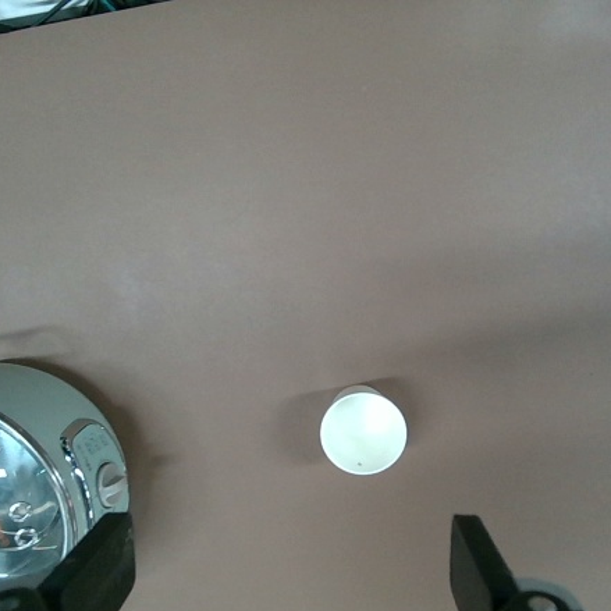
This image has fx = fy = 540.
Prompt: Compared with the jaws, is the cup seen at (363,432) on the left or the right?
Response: Right.

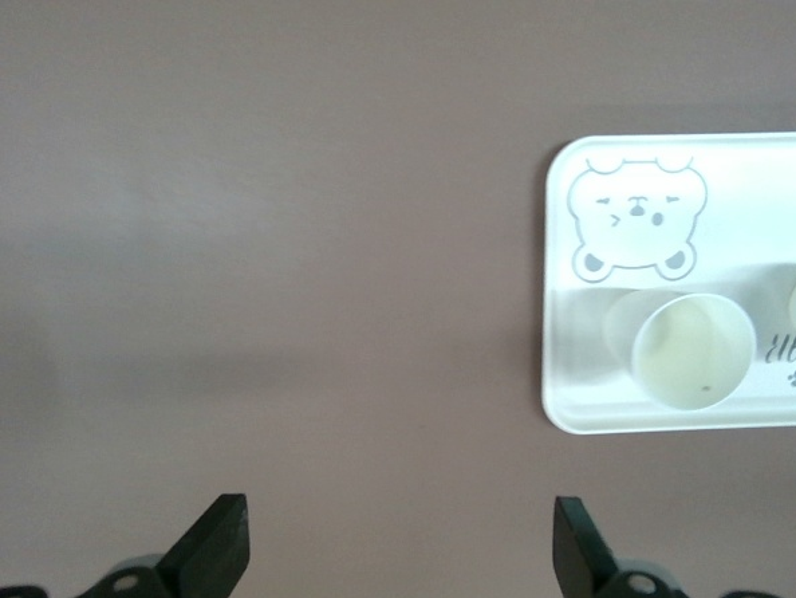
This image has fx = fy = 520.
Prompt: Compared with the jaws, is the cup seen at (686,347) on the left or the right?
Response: Right.

